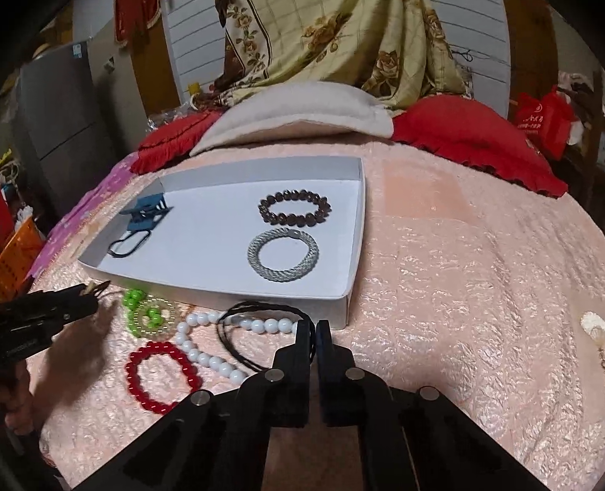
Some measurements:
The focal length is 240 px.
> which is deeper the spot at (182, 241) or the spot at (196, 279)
The spot at (182, 241)
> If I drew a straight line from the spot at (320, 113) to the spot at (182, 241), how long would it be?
31.3 cm
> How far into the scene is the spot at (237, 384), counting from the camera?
12.0 cm
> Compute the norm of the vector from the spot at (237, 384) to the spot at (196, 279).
10.6 cm
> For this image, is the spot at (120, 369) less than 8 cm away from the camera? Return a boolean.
False
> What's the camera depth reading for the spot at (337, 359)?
8.4 cm
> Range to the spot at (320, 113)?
37.7 cm
